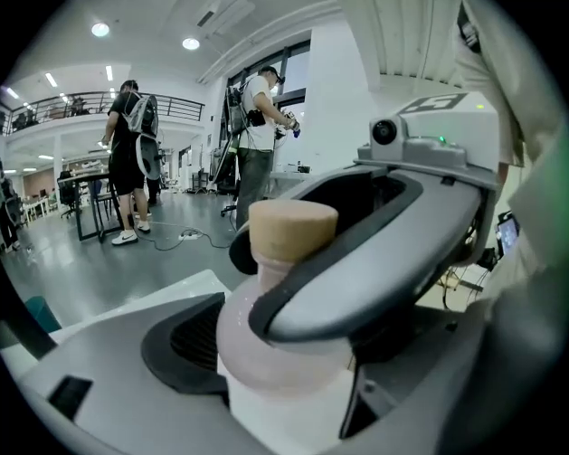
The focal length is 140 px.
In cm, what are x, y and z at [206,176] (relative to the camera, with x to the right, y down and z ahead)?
(-296.8, -193.6, 463.6)

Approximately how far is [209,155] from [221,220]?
379.9 centimetres

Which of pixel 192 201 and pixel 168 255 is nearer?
pixel 168 255

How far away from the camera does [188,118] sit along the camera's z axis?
12.518 feet

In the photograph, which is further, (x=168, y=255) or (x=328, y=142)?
(x=328, y=142)

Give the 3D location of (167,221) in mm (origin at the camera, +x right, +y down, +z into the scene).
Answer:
(-1792, -94, 1728)

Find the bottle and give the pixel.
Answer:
(272, 364)

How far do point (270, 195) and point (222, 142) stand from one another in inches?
156.64

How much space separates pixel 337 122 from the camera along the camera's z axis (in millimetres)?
1962

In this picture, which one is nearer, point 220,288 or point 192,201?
point 220,288

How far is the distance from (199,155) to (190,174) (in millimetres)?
844

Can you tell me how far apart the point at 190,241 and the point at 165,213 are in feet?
4.717

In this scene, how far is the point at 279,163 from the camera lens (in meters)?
3.283

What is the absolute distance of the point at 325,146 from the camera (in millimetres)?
2213

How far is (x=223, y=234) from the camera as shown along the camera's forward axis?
157.6 cm

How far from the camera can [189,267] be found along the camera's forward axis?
94.8 cm

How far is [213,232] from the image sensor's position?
1580 millimetres

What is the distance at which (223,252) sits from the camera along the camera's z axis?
122.2 centimetres
